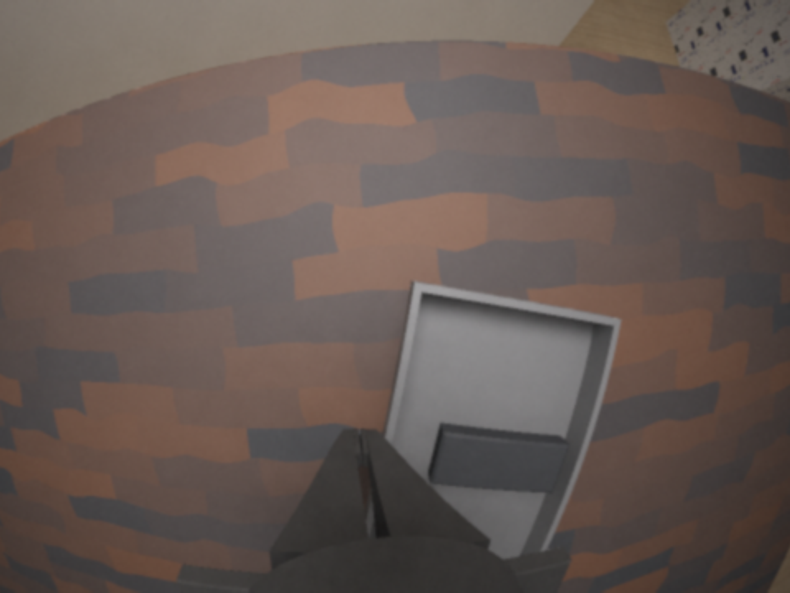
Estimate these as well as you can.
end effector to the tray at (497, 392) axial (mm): 12
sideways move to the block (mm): 60 right
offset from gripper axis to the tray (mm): 63 right and 11 up
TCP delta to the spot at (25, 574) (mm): 286 left, 200 down and 36 forward
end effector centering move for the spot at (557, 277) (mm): 90 right and 62 up
